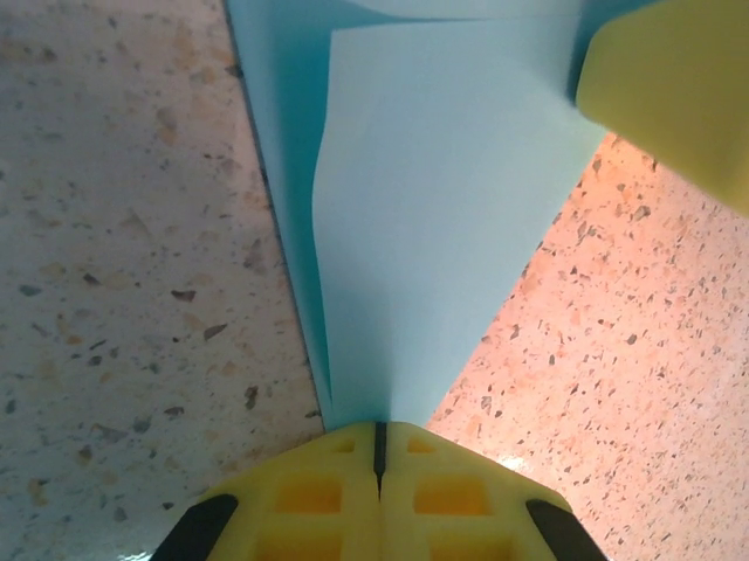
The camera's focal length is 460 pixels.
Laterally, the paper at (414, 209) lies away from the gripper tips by 0.6 centimeters to the right.
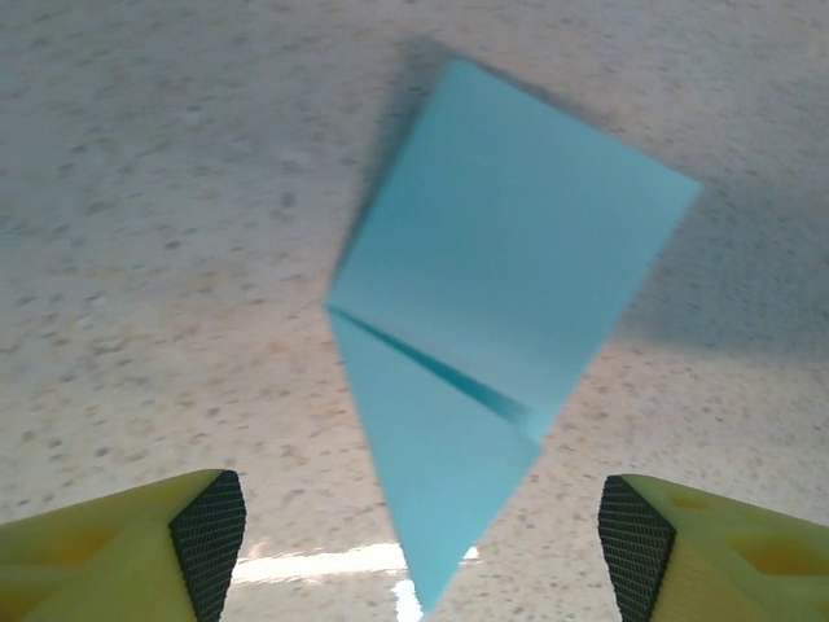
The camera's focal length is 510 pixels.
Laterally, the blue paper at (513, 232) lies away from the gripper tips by 3.1 centimeters to the right.
